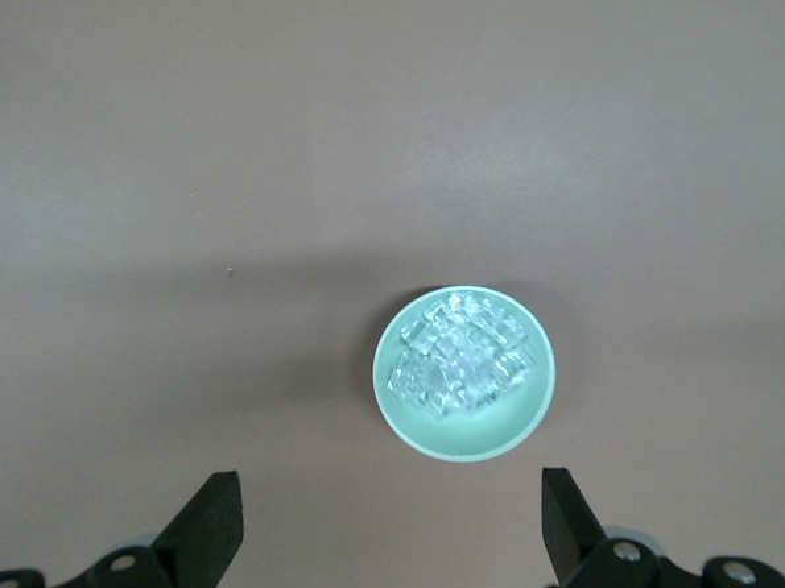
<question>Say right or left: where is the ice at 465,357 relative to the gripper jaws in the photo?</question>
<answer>right</answer>
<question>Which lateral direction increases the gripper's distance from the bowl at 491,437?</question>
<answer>left</answer>
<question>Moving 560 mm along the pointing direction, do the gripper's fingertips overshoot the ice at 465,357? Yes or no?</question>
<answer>yes</answer>
